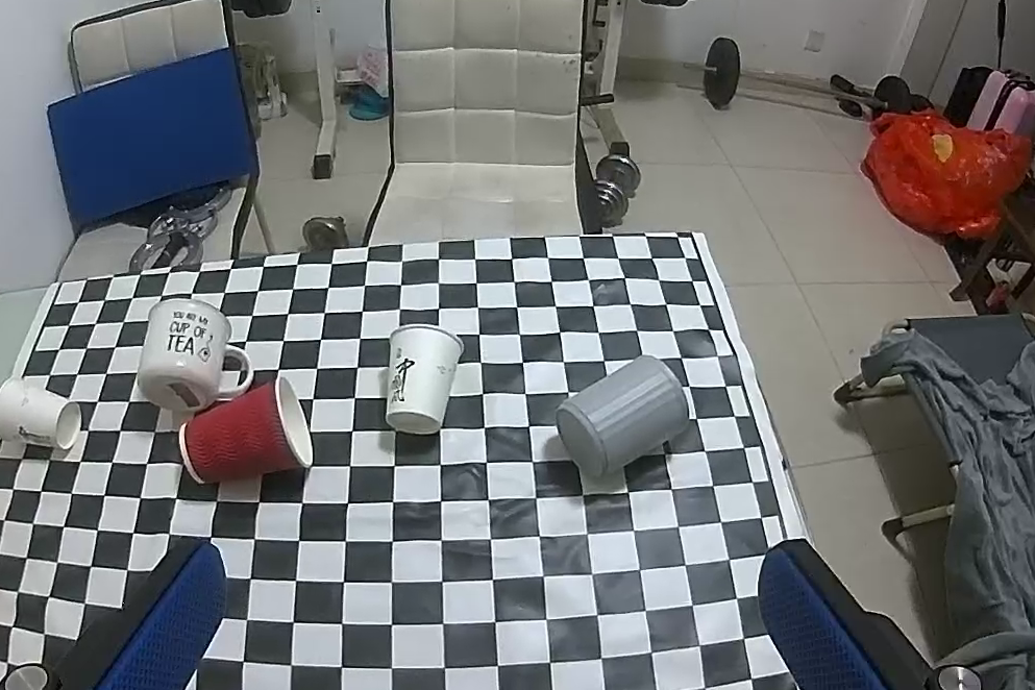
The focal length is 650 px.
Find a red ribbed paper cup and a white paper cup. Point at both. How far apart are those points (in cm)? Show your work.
Red ribbed paper cup: at (249, 435), depth ≈ 54.6 cm
White paper cup: at (423, 360), depth ≈ 61.3 cm
Offset in the image plane ≈ 16.6 cm
Depth offset = 61.3 - 54.6 = 6.7 cm
Straight-line distance = √(offset in the image plane² + depth offset²) = √(16.6² + 6.7²) = 17.9 cm
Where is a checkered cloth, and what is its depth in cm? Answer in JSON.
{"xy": [470, 670], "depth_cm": 49.9}
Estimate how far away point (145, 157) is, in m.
1.225
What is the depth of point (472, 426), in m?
0.644
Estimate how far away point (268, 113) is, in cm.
228.9
